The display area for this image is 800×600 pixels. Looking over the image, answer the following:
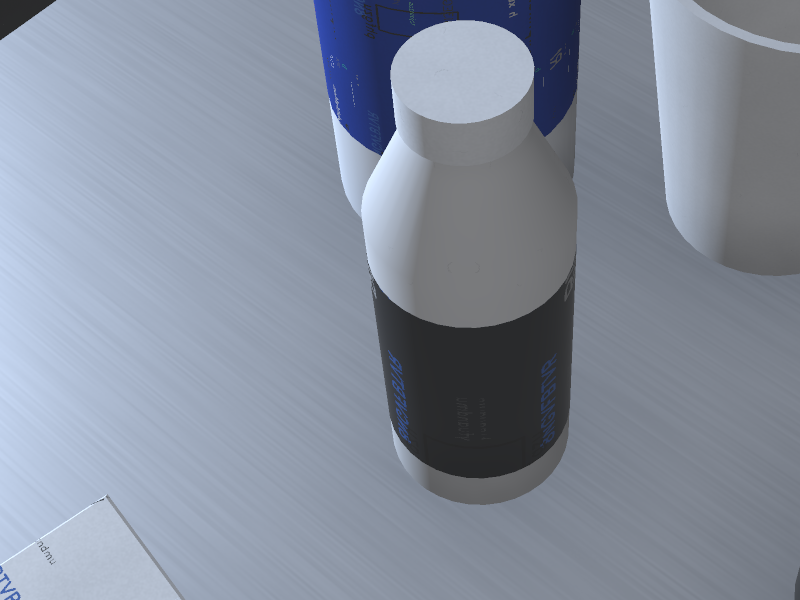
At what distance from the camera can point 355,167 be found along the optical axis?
45.2 centimetres

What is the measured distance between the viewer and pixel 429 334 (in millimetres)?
348

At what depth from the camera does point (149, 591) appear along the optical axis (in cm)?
32.7

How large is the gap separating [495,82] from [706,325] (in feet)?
0.522

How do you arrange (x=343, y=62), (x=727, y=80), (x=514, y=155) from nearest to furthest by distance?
(x=514, y=155), (x=727, y=80), (x=343, y=62)

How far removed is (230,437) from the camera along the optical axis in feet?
1.406

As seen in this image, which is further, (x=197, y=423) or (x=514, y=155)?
(x=197, y=423)

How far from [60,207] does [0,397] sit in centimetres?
7.3

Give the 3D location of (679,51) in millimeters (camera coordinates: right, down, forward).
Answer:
(73, -65, 387)

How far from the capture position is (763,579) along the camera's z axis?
0.391 metres

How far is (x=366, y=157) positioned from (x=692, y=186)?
0.314ft

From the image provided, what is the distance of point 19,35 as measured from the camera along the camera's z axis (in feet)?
1.754

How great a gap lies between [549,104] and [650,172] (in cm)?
6.5

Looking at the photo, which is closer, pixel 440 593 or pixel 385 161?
pixel 385 161

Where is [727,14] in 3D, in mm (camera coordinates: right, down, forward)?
(98, -86, 446)

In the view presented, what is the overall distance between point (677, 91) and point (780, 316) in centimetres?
8.1

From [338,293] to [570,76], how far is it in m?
0.096

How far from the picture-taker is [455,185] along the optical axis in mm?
317

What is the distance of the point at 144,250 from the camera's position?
47.2 cm

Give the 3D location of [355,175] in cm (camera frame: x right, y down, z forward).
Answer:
(-1.4, -3.8, 45.6)

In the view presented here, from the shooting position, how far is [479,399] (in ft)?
1.201

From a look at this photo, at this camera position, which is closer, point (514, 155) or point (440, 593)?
point (514, 155)

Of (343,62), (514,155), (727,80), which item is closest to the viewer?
(514,155)
